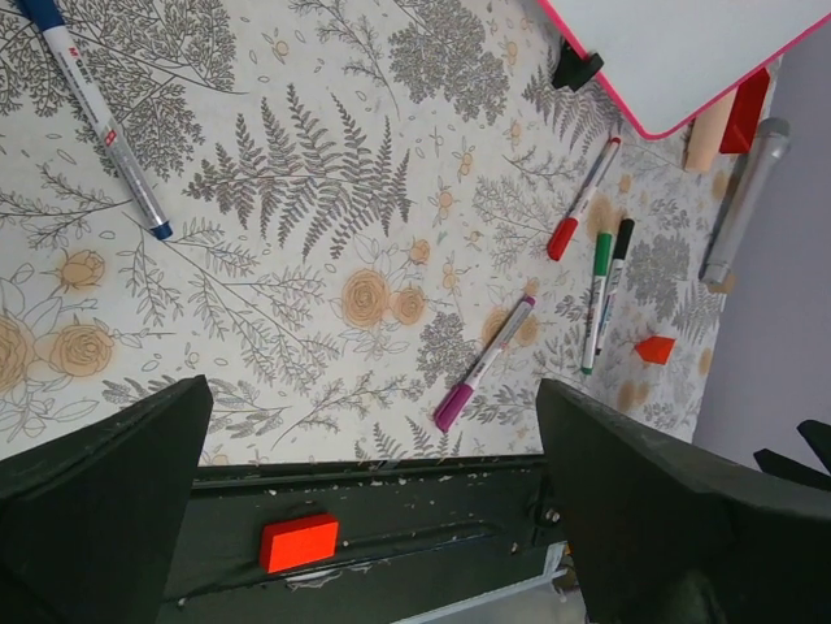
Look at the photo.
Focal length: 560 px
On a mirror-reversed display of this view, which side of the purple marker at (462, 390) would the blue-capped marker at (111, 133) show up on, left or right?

right

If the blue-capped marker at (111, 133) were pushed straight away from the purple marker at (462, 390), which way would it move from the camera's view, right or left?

left

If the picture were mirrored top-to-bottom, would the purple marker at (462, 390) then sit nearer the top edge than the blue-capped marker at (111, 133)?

yes

